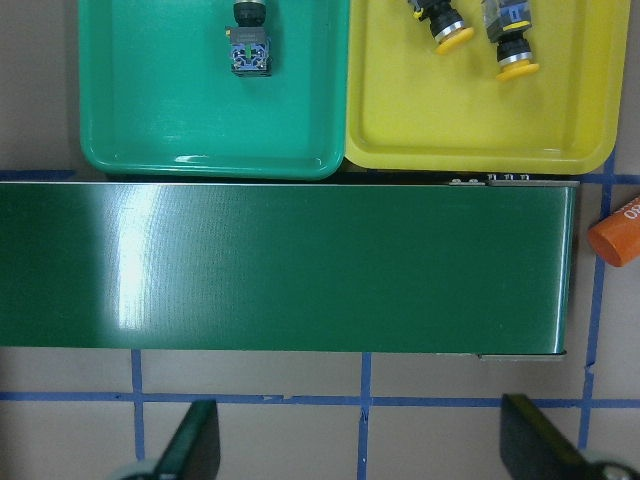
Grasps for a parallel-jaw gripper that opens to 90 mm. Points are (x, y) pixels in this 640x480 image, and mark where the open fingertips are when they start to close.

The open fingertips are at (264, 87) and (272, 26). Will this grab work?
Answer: Yes

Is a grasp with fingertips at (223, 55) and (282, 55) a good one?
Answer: Yes

